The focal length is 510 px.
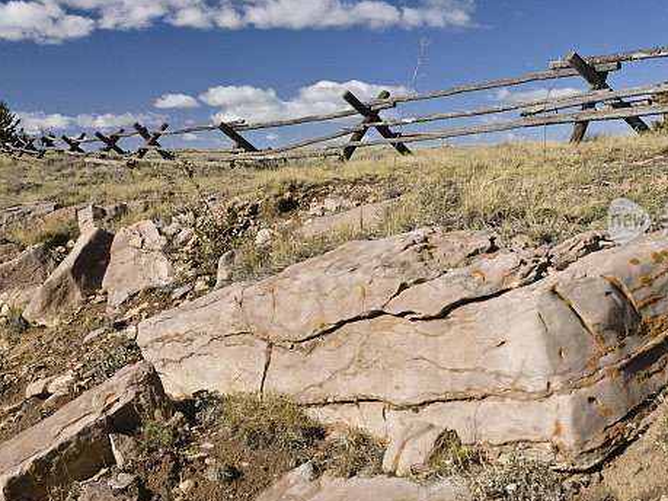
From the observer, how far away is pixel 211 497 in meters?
4.04

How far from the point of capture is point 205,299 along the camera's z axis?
541cm

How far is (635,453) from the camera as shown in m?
2.92

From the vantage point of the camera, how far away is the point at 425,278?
3.82 meters

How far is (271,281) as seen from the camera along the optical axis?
484 centimetres

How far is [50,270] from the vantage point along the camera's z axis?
26.9 ft

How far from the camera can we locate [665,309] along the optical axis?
3197mm

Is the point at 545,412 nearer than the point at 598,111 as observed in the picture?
Yes

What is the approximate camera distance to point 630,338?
3.09 m

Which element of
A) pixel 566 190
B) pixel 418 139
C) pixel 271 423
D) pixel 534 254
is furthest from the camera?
pixel 418 139

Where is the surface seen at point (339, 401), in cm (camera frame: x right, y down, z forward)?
(5, 120, 418)

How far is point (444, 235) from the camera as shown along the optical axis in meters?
4.27

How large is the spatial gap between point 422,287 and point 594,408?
4.36 ft

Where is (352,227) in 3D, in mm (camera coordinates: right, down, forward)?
(218, -260, 5655)

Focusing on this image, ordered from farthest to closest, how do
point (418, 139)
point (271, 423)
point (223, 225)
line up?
point (418, 139) > point (223, 225) > point (271, 423)

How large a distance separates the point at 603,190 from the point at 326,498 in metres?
4.29

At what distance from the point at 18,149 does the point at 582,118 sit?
27676mm

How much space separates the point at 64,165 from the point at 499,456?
72.4ft

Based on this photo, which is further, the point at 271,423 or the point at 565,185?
the point at 565,185

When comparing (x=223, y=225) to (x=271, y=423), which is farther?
(x=223, y=225)

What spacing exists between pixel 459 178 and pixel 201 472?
4.73m

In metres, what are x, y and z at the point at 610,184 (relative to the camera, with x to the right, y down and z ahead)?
(3.18, -0.77, 5.73)

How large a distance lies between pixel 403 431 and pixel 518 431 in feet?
2.71
